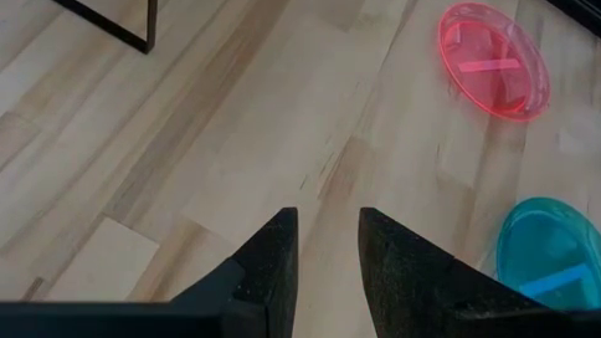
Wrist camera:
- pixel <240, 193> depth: 313 millimeters
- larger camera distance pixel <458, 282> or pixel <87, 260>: Pixel <87, 260>
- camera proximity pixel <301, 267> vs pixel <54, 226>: Pixel <54, 226>
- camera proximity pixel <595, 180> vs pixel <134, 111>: Pixel <134, 111>
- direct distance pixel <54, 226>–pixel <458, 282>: 272 millimeters
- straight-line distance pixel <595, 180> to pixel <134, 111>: 502 millimeters
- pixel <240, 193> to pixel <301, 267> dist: 74 millimeters
